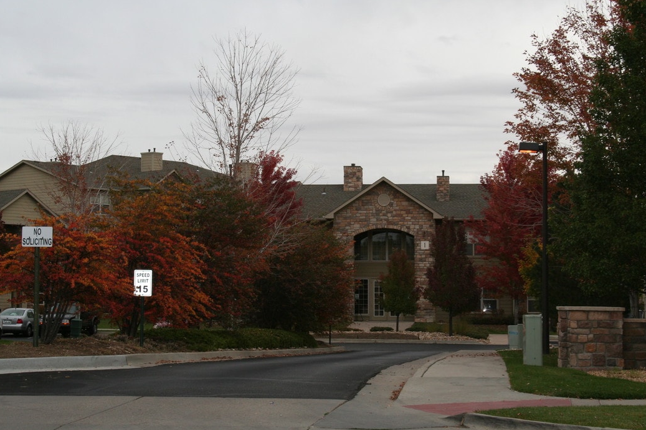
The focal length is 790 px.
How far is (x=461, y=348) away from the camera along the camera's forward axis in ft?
116

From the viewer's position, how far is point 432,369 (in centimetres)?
1744

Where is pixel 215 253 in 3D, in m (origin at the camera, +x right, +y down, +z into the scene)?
(-3.19, 1.15, 23.55)

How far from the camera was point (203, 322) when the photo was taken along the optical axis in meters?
26.8

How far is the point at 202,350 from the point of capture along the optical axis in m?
21.9

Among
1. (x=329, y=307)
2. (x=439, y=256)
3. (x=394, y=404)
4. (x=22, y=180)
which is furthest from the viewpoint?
(x=22, y=180)

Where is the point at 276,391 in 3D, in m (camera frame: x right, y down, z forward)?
(-0.76, 2.87, 12.84)

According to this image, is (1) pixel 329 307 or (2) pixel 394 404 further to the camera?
(1) pixel 329 307

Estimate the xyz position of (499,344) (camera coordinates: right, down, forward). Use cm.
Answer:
(885, 648, 3969)

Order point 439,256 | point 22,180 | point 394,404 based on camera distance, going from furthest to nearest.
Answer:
point 22,180 > point 439,256 > point 394,404

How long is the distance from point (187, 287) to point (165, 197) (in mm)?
2524

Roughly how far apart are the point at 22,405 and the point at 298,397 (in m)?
4.01

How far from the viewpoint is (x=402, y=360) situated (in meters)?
23.2

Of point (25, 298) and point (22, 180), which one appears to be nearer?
point (25, 298)

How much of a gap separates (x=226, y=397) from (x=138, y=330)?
14.5 meters

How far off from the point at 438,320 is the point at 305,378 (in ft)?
120

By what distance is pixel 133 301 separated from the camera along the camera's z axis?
21.0 metres

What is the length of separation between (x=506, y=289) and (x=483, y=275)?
1.98m

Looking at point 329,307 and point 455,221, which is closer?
point 329,307

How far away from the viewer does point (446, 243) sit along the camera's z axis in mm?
42973

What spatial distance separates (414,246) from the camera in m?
50.8

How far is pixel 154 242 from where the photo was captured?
825 inches

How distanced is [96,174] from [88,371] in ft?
94.4
